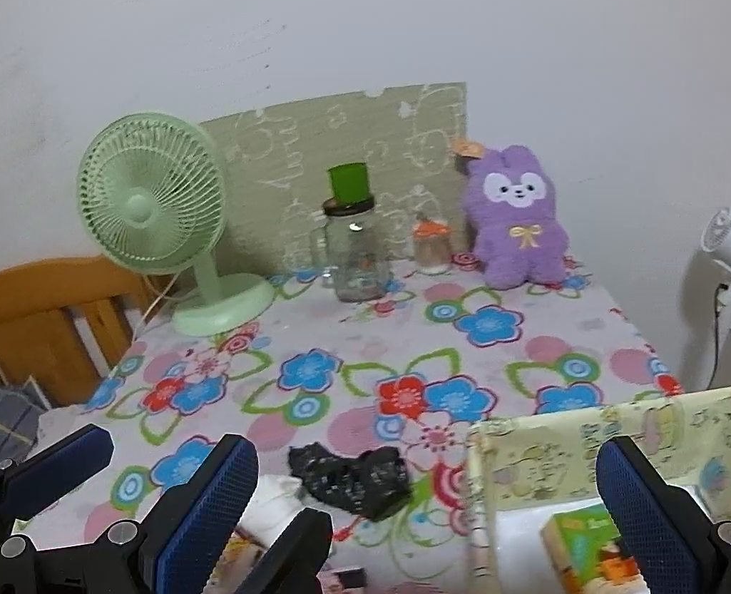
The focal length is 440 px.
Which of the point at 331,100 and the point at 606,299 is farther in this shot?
the point at 331,100

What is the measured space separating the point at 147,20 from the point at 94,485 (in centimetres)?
68.6

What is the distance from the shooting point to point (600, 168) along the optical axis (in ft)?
2.10

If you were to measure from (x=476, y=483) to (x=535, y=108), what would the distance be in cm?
60.3

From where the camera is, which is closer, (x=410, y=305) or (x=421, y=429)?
(x=421, y=429)

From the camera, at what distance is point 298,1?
55.8cm

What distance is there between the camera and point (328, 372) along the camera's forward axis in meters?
0.48

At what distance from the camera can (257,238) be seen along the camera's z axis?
0.74 metres

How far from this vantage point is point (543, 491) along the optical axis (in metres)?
0.26

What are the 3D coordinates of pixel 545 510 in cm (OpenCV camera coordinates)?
(12.3, 14.9, 26.2)

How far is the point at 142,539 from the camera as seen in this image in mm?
69

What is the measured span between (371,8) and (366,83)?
0.12 metres

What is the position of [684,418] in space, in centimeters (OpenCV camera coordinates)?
(20.5, 7.9, 22.3)

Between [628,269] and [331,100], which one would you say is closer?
[331,100]

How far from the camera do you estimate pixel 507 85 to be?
0.60 metres

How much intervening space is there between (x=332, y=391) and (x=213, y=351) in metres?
0.21

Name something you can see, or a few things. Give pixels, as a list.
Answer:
- box [608, 428]

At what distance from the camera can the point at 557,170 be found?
25.63 inches
